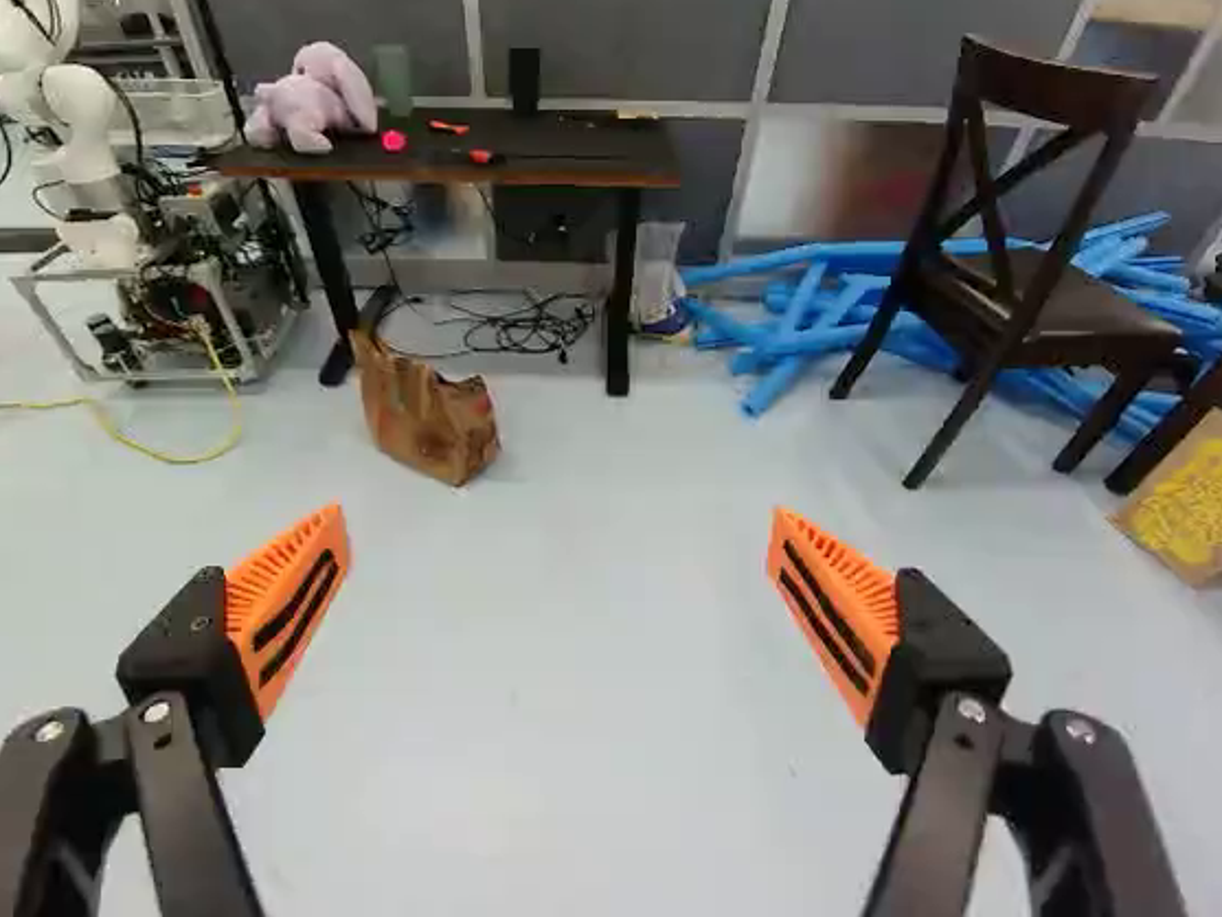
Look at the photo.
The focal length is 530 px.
Input: Measure the straight-line distance from the plush toy at (310,99) to the chair at (1095,321). Give it in centimetres. Don't use digits.
Output: one hundred seventy-three centimetres
Input: How wide should I open the fingers to get around the plush toy at (310,99)? Give it in centimetres. Don't use digits.
Output: nineteen centimetres
Input: Taking depth into account, what's the distance between the bench at (606,150) and the brown bag at (426,420)? Give it in centimetres. Don't use digits.
Output: seventy-eight centimetres
